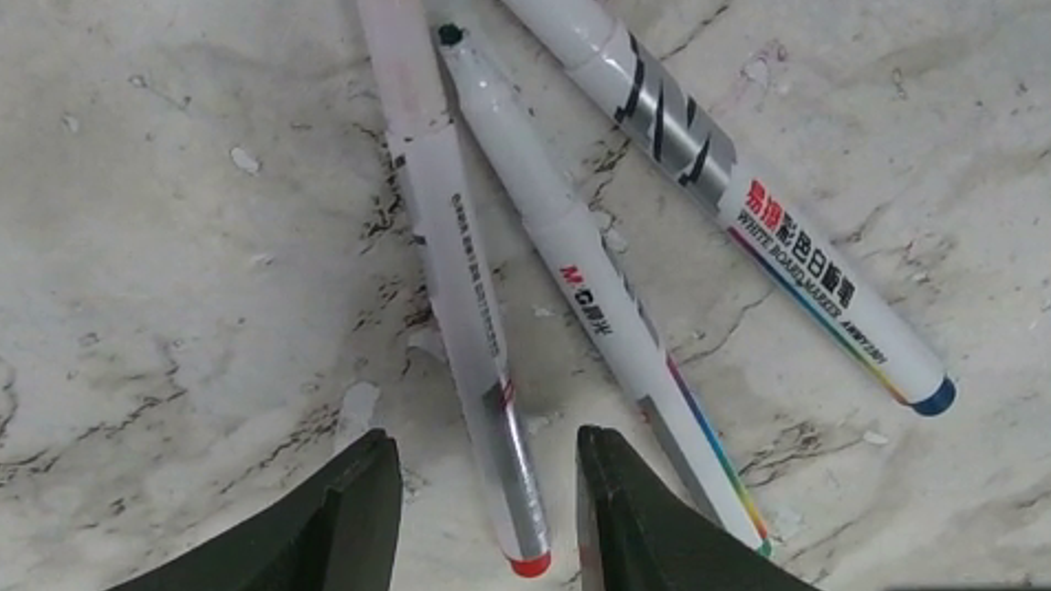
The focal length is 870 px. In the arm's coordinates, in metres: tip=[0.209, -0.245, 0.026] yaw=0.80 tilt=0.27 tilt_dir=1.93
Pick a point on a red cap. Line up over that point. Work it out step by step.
Red cap: pixel (532, 567)
Going straight down, the gripper lands at: (484, 432)
Error right in the picture ≈ 0.009 m
Error up in the picture ≈ -0.039 m
Picture right, in the arm's axes = (cos(yaw), sin(yaw)) = (cos(0.80), sin(0.80)) = (0.697, 0.717)
Picture up, in the arm's axes = (-sin(yaw), cos(yaw)) = (-0.717, 0.697)
Move = error right × picture right + error up × picture up = 0.009 × (0.697, 0.717) + (-0.039) × (-0.717, 0.697) = (0.034, -0.021) m
Goal = tip + move = (0.209, -0.245) + (0.034, -0.021) = (0.243, -0.266) m
Length of the move = √(0.034² + (-0.021)²) = 0.040 m
Lined up before moving (within 0.02 m)? 0.040 ≥ 0.02, so no
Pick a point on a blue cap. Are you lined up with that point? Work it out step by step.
Blue cap: pixel (944, 398)
Going straight down, the gripper lands at: (484, 432)
Error right in the picture ≈ 0.085 m
Error up in the picture ≈ 0.000 m
Picture right, in the arm's axes = (cos(yaw), sin(yaw)) = (cos(0.80), sin(0.80)) = (0.697, 0.717)
Picture up, in the arm's axes = (-sin(yaw), cos(yaw)) = (-0.717, 0.697)
Move = error right × picture right + error up × picture up = 0.085 × (0.697, 0.717) + 0.000 × (-0.717, 0.697) = (0.059, 0.061) m
Goal = tip + move = (0.209, -0.245) + (0.059, 0.061) = (0.268, -0.184) m
Length of the move = √(0.059² + 0.061²) = 0.085 m
Lined up (within 0.02 m)? 0.085 ≥ 0.02, so no
